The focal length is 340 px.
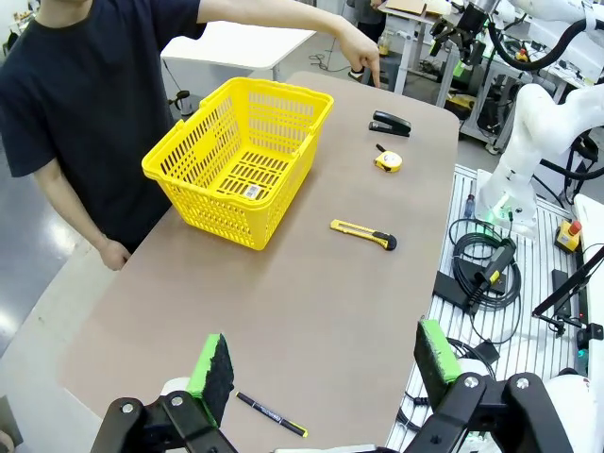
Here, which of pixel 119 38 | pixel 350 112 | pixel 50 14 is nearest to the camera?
pixel 50 14

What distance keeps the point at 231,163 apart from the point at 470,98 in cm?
232.6

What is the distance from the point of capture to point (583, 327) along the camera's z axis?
0.643 metres

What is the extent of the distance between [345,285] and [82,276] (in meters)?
1.630

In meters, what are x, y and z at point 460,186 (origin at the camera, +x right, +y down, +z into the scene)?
(0.526, -0.136, 1.028)

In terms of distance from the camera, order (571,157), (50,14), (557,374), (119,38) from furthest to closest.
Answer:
(571,157)
(557,374)
(119,38)
(50,14)

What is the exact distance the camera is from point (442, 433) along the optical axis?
7.0 cm

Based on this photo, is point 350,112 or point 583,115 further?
point 350,112

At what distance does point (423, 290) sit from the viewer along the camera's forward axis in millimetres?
636

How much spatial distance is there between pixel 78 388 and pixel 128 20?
2.331ft

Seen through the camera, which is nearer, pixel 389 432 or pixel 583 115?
pixel 389 432

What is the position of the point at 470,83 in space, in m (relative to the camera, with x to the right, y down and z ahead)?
(1.459, -1.232, 2.479)

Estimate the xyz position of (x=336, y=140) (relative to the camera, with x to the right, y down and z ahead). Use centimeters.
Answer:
(10.0, -23.7, 89.8)

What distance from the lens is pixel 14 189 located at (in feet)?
6.647

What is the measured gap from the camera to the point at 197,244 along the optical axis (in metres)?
0.685

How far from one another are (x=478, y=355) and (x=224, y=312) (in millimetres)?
567

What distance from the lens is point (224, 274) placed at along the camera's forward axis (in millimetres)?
648

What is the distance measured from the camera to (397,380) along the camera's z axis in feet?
1.736

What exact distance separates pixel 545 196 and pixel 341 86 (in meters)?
1.904

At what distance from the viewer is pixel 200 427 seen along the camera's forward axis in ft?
0.246

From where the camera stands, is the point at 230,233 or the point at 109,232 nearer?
the point at 230,233

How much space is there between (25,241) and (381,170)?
2.230 m

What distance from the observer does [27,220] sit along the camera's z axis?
6.064ft
